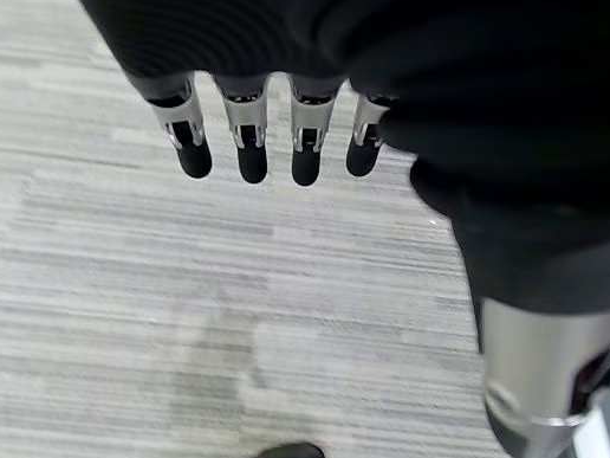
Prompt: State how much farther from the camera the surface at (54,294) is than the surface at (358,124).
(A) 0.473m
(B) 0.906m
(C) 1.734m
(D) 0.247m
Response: A

